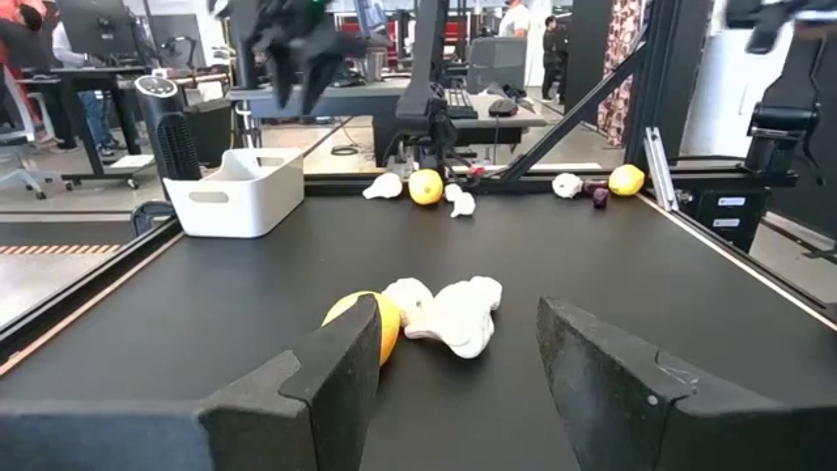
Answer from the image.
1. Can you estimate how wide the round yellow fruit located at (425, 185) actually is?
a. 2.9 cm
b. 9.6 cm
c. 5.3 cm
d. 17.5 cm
c
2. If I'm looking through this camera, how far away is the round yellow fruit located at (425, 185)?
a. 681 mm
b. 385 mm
a
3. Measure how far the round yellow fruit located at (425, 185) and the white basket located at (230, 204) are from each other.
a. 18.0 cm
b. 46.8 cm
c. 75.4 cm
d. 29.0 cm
d
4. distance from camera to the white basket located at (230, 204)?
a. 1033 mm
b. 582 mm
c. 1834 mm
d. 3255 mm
b
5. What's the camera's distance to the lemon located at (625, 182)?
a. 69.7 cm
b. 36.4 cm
a
